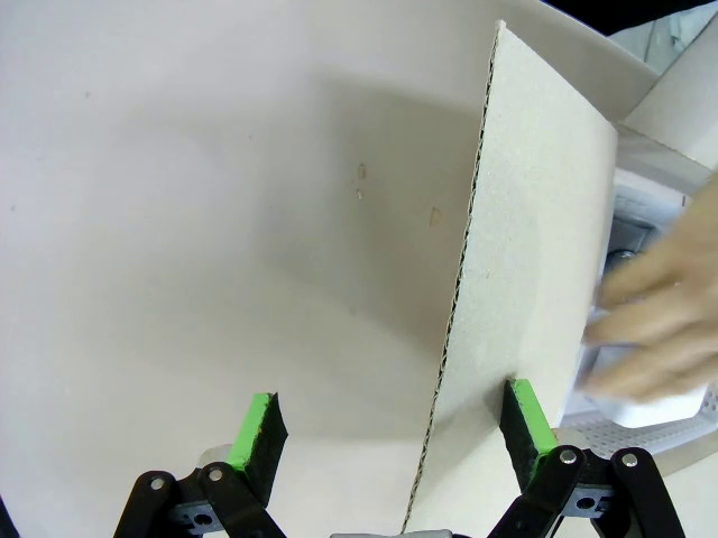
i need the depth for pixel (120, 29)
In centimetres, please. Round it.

The depth is 20 cm.

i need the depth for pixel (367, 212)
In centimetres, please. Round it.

The depth is 26 cm.

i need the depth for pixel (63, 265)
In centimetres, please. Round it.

The depth is 23 cm.

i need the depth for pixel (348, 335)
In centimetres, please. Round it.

The depth is 28 cm.

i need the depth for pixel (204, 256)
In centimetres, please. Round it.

The depth is 25 cm.

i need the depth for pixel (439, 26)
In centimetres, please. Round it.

The depth is 24 cm.

